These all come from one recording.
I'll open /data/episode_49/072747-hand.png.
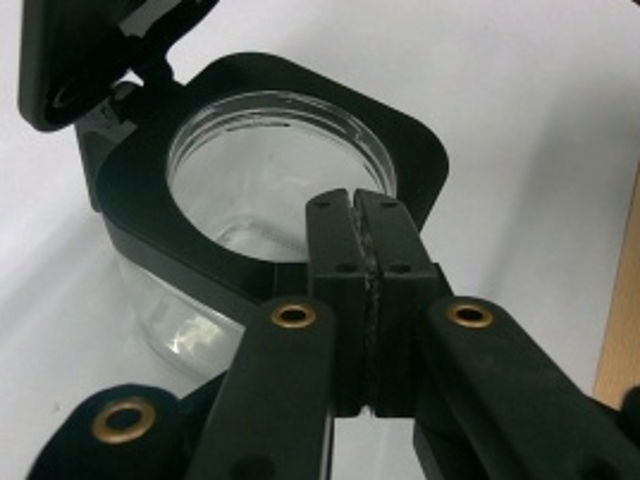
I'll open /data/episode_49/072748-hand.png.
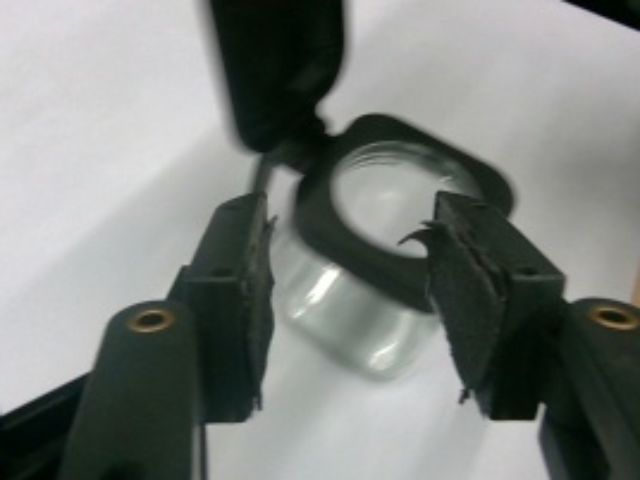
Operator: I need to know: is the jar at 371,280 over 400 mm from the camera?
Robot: no
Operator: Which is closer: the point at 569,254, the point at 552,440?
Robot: In this photo, of the point at 569,254 and the point at 552,440, the one closer to the camera is the point at 552,440.
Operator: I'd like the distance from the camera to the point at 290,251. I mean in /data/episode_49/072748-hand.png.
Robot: The point at 290,251 appears at a camera distance of 271 mm.
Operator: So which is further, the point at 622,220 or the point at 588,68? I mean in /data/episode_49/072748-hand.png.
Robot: Out of the point at 622,220 and the point at 588,68, the one further from the camera is the point at 588,68.
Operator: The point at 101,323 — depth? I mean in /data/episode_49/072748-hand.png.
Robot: The camera is separated from the point at 101,323 by 232 mm.
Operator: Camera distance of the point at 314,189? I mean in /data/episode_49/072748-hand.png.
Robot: The depth of the point at 314,189 is 190 mm.
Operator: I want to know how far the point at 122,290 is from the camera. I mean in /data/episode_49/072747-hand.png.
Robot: The depth of the point at 122,290 is 192 mm.
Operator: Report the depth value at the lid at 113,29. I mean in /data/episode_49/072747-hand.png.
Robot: Seen from the camera, the lid at 113,29 lies at a depth of 117 mm.
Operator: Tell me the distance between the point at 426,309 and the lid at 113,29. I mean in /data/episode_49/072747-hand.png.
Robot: The lid at 113,29 lies at a distance from the point at 426,309 of about 94 mm.
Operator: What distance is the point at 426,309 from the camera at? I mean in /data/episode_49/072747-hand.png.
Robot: Along the camera's viewing axis, the point at 426,309 is 78 mm out.
